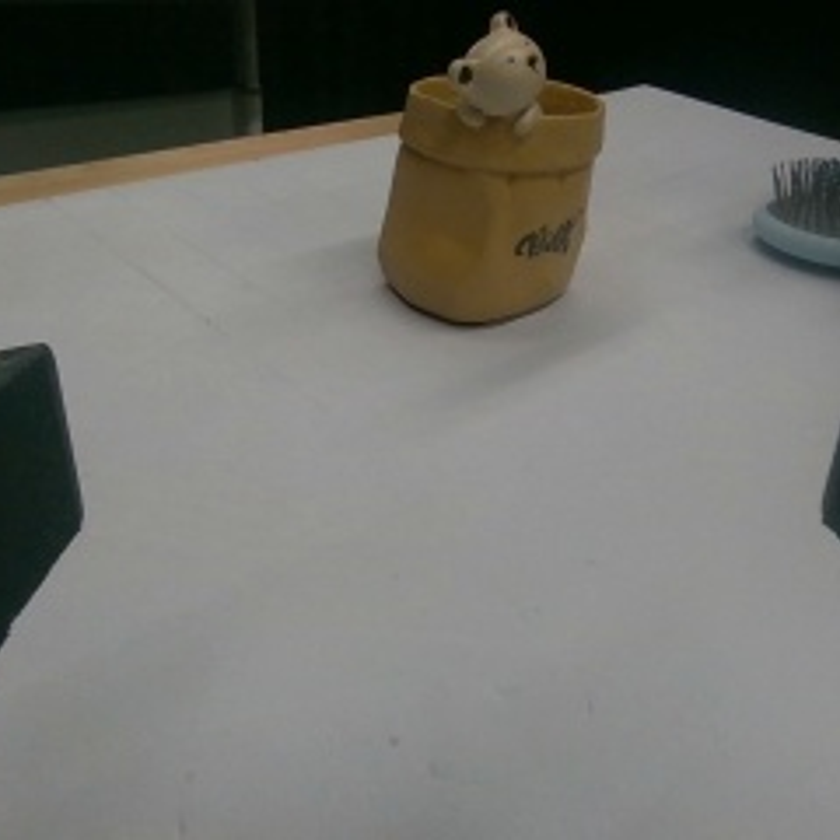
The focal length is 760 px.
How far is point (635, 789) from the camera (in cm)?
14.8
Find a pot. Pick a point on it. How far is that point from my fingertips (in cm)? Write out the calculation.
Where the fingertips would meet: pixel (448, 388), depth ~ 10.8 cm
Pot: pixel (488, 201), depth ~ 26.7 cm
Ahead = object depth - fingertip depth = 26.7 - 10.8 = 15.9 cm
Right of the fingertips ~ 2.1 cm
Down from the fingertips ~ -7.3 cm
Straight-line distance = sqrt(ahead**2 + right**2 + down**2) = sqrt(15.9**2 + 2.1**2 + (-7.3)**2) = 17.6 cm
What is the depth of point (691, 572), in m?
0.198
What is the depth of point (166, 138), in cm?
171.2
